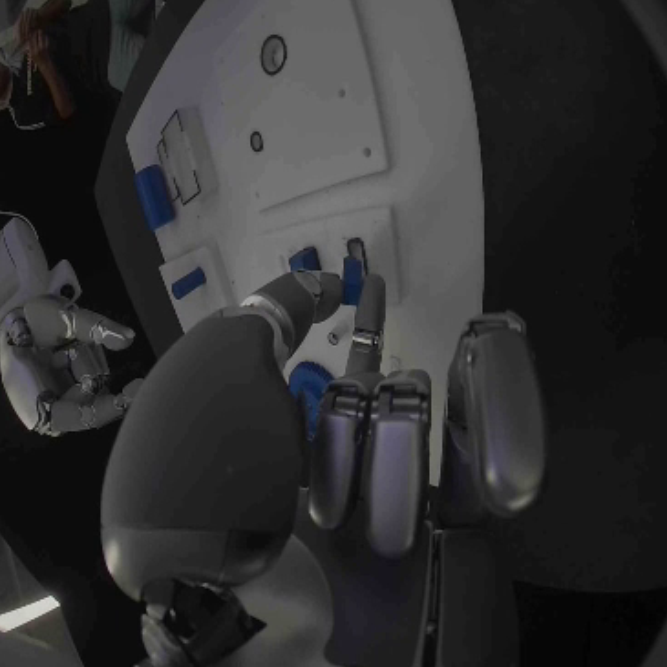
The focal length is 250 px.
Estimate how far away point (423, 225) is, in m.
0.12
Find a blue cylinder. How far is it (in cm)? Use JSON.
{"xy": [152, 192], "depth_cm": 22.3}
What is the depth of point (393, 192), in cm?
12.4
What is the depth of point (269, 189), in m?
0.16
